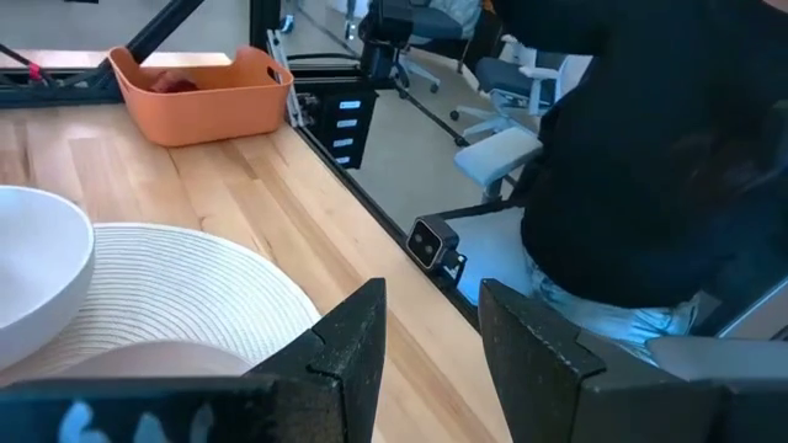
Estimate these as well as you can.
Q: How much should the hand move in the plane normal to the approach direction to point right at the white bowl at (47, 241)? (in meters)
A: left 0.287, down 0.063
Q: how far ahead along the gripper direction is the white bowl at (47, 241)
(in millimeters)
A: 191
